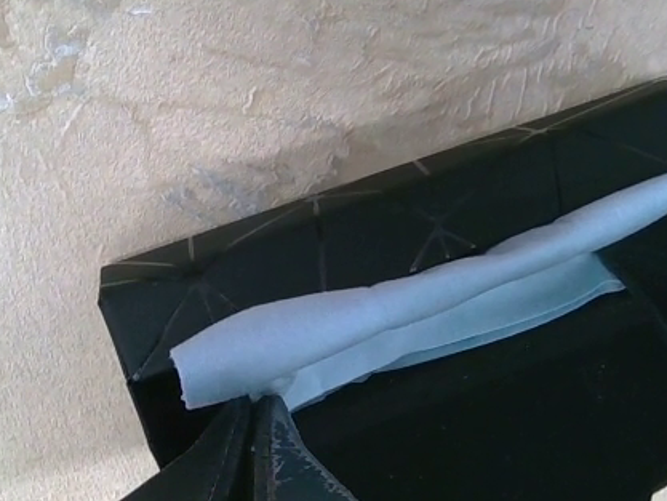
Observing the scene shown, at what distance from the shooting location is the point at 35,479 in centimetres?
14.8

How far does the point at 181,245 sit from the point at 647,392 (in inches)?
5.22

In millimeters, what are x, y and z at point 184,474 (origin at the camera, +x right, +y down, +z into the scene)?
(-22, 34, 89)

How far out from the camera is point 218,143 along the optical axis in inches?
5.87

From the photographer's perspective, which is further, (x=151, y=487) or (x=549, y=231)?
(x=549, y=231)

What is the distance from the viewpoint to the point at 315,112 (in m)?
0.155

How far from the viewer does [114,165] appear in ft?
0.467

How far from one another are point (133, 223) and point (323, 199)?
46 millimetres

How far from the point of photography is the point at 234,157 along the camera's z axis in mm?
151

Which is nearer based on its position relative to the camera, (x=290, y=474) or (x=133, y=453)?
(x=290, y=474)

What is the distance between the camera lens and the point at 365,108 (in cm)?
15.9

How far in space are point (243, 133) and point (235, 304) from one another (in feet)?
0.143

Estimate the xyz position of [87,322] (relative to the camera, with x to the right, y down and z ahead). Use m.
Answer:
(-0.060, 0.017, 0.146)

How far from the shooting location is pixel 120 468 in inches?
6.07

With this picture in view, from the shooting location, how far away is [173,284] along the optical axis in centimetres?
13.1

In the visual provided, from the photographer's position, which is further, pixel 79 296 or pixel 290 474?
pixel 79 296

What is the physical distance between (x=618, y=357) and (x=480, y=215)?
66 millimetres

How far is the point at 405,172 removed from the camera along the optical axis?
0.507ft

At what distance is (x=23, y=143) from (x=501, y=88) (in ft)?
0.391

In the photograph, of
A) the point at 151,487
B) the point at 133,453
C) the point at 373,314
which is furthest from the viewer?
the point at 133,453

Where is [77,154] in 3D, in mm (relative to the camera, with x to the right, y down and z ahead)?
(-58, -22, 139)

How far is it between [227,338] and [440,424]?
6.8cm

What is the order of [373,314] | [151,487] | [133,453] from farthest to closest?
1. [133,453]
2. [373,314]
3. [151,487]
